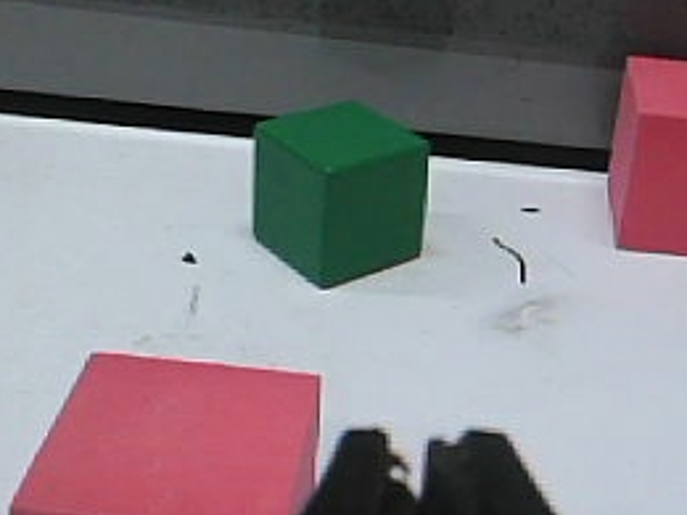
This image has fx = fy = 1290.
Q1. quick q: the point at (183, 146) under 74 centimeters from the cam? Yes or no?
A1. yes

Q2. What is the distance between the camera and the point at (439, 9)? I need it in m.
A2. 0.549 meters

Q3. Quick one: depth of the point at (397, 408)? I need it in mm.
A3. 418 millimeters

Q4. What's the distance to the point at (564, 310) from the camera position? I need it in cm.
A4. 47.2 centimeters

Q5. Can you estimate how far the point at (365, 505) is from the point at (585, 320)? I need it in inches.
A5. 14.7 inches

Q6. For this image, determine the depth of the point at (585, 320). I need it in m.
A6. 0.468 meters

